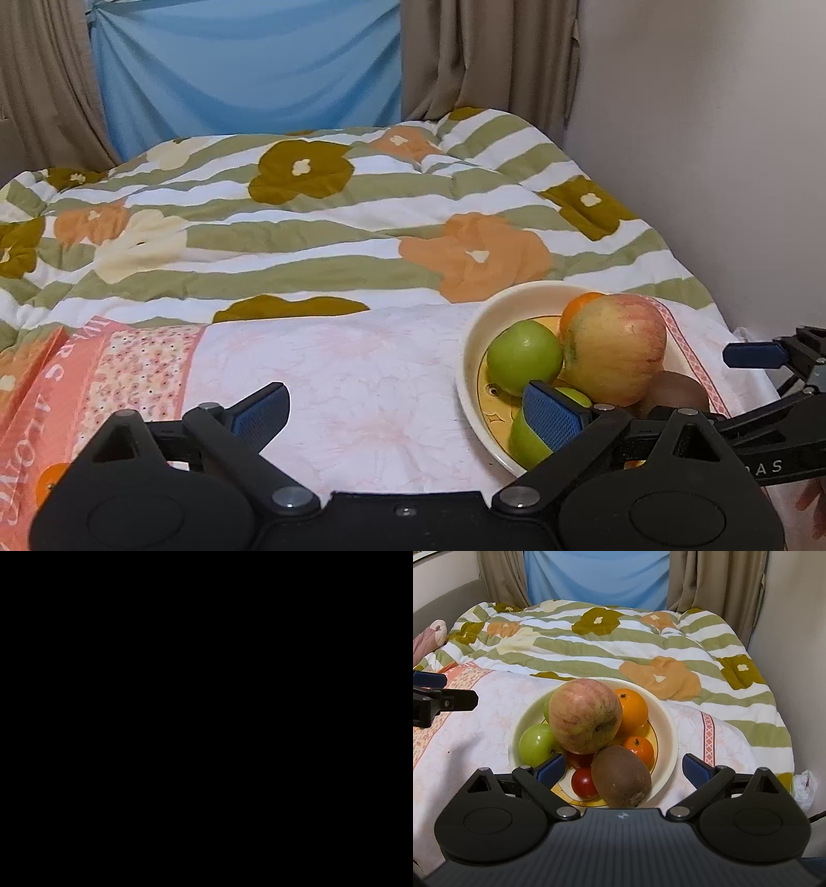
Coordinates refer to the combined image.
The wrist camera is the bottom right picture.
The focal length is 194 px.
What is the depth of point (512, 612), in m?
1.120
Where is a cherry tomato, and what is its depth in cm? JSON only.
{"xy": [582, 782], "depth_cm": 17.8}
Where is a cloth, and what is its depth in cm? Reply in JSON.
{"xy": [477, 737], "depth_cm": 23.8}
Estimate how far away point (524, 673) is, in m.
0.673
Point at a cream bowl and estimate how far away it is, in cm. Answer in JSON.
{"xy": [667, 716], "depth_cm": 23.4}
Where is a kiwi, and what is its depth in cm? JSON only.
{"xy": [621, 776], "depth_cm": 15.1}
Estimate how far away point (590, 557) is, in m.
1.056
